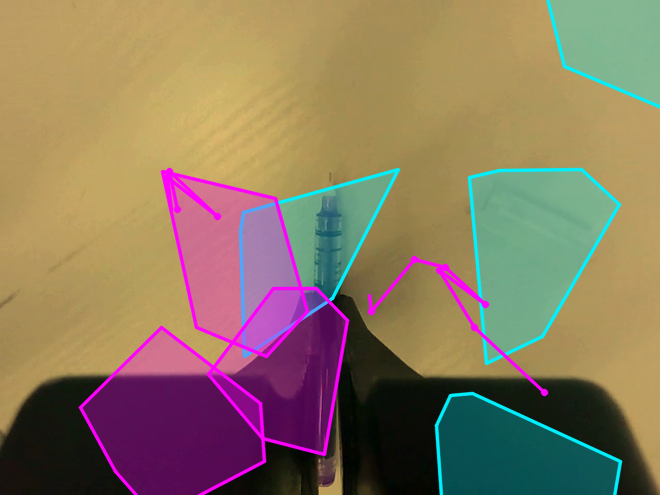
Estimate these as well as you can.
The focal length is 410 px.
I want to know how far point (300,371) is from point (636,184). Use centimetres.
13.4
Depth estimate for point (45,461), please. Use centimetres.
3.0
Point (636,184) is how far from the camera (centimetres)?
13.8
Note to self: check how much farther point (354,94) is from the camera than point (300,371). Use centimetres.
5.6
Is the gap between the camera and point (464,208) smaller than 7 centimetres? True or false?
False
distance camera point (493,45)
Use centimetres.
13.0
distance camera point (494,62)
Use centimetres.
13.1
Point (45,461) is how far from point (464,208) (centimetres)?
13.4
